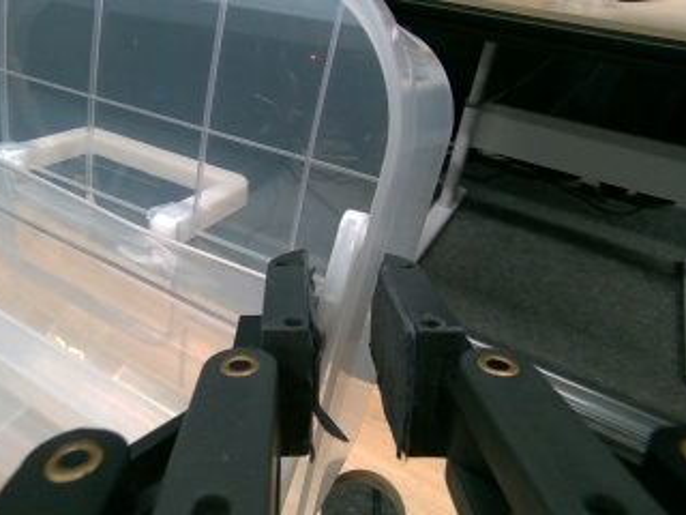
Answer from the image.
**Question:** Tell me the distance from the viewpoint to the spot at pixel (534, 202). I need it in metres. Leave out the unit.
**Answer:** 1.727

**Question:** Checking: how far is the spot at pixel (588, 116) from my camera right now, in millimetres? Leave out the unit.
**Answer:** 1533

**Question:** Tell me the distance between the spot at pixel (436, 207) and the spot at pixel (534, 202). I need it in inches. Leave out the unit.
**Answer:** 15.4

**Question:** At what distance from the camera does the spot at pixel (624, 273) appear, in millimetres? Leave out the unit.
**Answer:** 1472

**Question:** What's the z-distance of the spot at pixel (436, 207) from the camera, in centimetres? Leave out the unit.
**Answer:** 160.3

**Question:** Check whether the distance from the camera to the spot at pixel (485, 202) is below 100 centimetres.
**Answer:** nope

